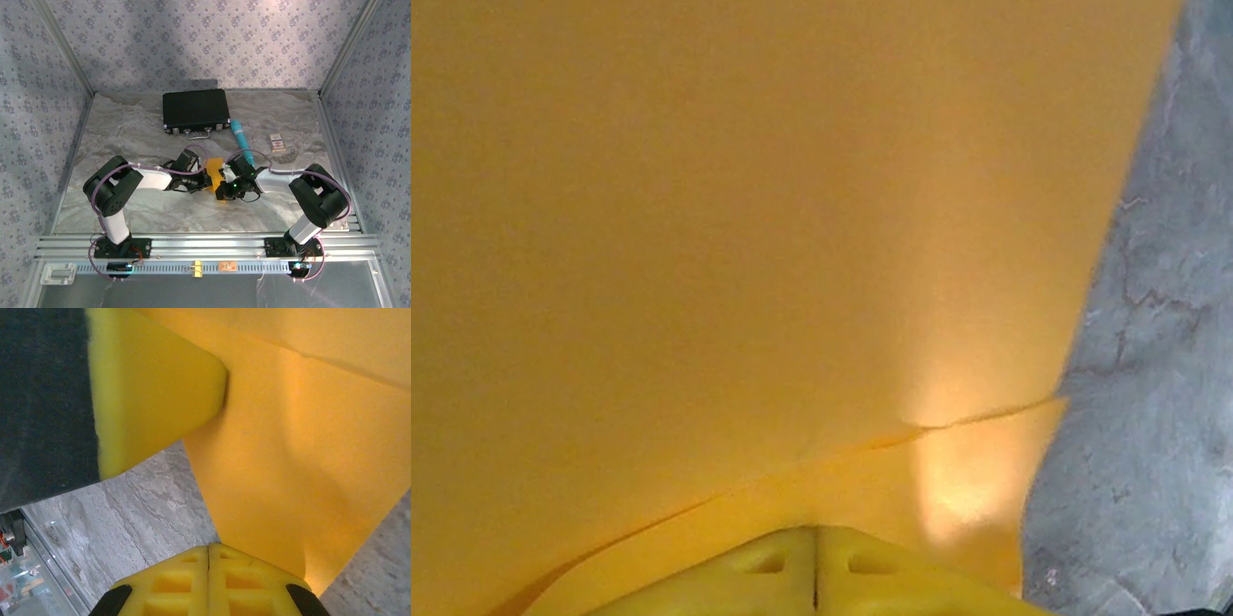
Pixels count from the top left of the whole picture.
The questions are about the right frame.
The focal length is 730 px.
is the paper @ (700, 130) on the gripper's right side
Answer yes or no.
no
